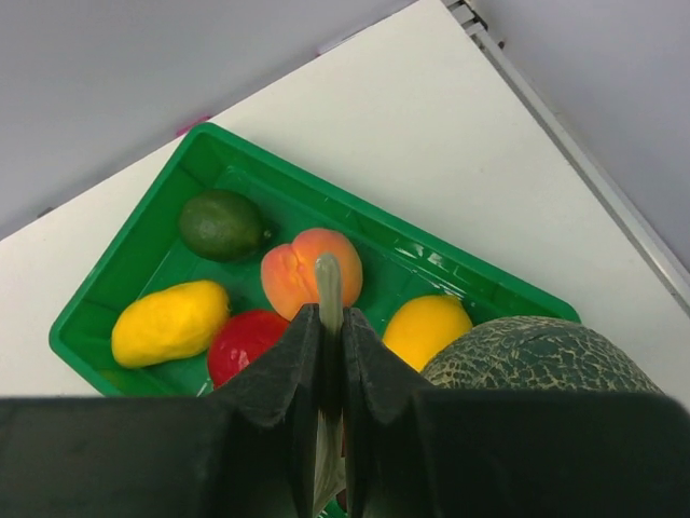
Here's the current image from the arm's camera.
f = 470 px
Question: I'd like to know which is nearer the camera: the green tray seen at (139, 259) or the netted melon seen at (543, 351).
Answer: netted melon

